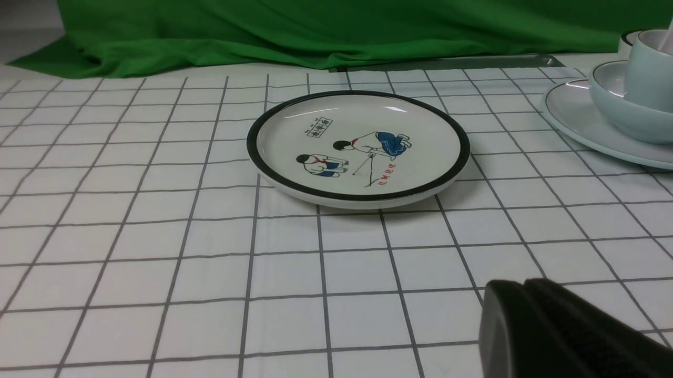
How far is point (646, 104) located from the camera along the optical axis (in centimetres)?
42.3

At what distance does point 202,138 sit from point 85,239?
0.148m

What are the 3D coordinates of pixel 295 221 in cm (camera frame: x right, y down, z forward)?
(-3.1, 2.0, 34.8)

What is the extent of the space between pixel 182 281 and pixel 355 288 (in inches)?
4.28

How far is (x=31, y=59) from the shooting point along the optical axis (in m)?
0.584

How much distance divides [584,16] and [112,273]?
62.6cm

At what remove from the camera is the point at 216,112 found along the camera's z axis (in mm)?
487

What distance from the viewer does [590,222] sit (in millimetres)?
354

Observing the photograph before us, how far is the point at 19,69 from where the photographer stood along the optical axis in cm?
56.5

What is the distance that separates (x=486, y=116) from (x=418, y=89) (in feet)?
0.288

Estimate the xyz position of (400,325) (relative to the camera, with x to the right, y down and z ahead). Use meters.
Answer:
(0.037, 0.076, 0.275)

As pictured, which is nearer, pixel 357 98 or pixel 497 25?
pixel 357 98

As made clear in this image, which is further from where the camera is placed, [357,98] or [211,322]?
[357,98]

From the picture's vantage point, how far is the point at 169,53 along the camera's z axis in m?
0.565

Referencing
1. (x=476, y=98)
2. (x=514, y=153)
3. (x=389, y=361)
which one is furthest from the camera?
(x=476, y=98)

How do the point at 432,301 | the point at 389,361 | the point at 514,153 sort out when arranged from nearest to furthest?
the point at 389,361
the point at 432,301
the point at 514,153

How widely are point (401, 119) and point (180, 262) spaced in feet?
0.820

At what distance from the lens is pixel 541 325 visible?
9.5 cm

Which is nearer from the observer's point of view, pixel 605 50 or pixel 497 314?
pixel 497 314

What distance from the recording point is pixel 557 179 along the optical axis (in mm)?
398

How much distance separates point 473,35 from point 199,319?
1.656ft

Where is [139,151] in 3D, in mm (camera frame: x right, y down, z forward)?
(-176, -38, 423)

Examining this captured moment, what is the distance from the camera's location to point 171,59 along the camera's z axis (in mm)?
565
